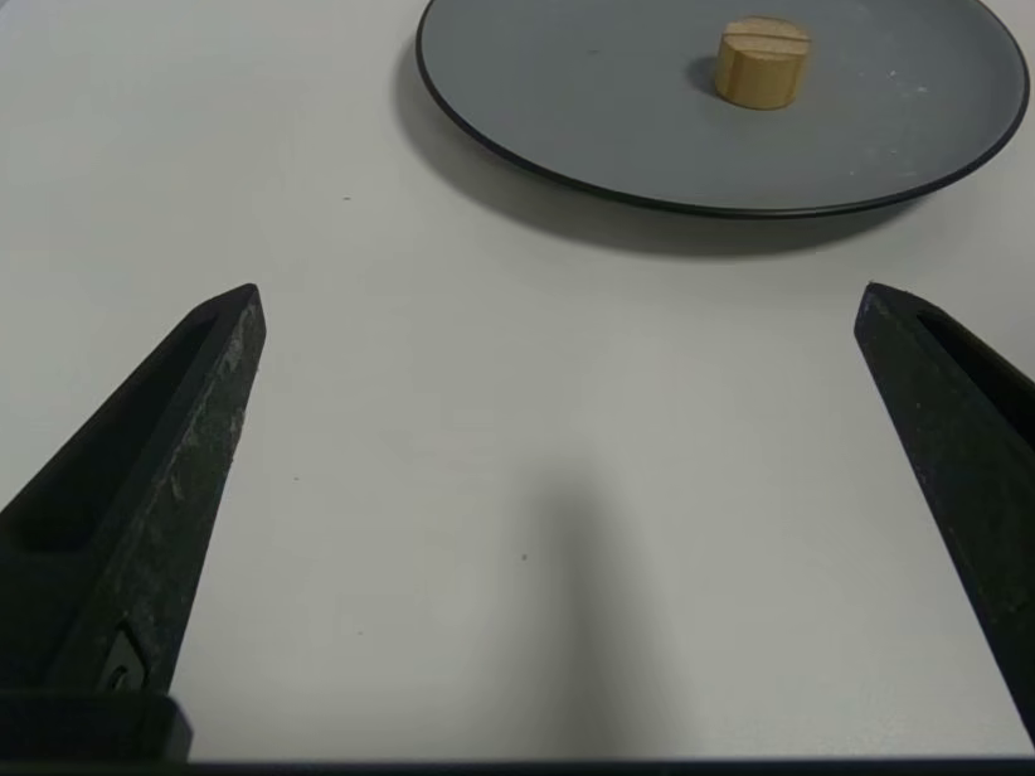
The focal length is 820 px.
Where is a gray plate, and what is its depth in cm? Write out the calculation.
Position in the image: (571, 122)
Opposite edges: (417, 65), (1026, 65)
Apparent span = 1026 − 417 = 609 px
True span ≈ 21.7 cm
Depth = focal length × true span ÷ apparent span = 820 × 21.7 ÷ 609 = 29.2 cm
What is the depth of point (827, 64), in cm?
32.1
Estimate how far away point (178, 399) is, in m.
0.092
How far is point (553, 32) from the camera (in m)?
0.340
